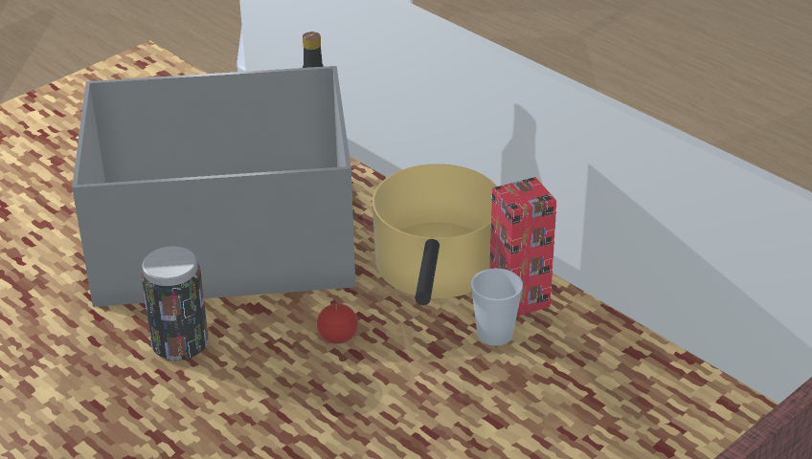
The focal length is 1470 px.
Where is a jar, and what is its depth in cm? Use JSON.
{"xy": [174, 303], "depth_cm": 206.4}
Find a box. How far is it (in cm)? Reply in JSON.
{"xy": [525, 238], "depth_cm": 212.4}
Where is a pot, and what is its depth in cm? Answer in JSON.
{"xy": [437, 215], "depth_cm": 238.7}
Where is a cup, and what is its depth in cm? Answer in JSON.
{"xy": [496, 304], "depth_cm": 209.4}
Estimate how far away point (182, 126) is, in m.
2.406
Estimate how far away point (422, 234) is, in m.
2.368
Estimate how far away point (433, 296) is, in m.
2.242
